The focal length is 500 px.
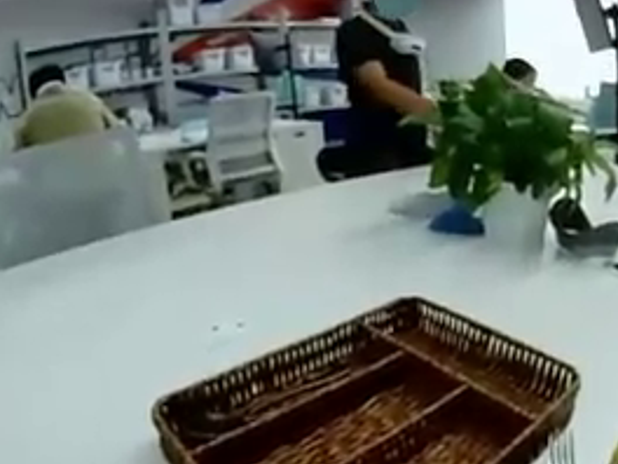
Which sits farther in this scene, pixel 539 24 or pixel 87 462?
pixel 539 24

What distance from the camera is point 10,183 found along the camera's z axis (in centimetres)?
105.2

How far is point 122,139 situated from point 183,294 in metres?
0.621

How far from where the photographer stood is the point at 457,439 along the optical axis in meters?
0.416

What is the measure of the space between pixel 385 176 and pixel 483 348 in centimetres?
108.1

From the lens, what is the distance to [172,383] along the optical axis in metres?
0.536

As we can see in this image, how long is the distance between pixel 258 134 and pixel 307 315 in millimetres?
2763

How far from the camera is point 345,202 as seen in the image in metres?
1.275

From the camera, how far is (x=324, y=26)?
5.904 m

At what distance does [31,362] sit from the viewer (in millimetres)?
584

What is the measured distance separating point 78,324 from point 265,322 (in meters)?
0.296

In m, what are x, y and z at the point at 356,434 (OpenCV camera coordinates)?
(0.048, 0.186, 0.432)

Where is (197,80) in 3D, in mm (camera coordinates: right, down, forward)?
(-1342, -1935, 5941)

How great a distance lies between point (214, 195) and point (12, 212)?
237.5cm

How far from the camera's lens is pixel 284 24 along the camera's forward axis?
5.888 m

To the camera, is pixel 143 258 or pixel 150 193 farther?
pixel 150 193

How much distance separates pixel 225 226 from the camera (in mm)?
1133

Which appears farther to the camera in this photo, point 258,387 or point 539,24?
point 539,24

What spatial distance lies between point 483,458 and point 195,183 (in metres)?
3.283

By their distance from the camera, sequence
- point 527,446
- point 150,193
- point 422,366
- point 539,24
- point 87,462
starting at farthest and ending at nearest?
point 539,24
point 150,193
point 422,366
point 87,462
point 527,446

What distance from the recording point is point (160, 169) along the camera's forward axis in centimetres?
317.6

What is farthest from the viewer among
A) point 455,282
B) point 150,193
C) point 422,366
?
point 150,193

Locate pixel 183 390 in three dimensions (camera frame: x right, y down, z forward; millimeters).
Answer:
(-117, 148, 438)
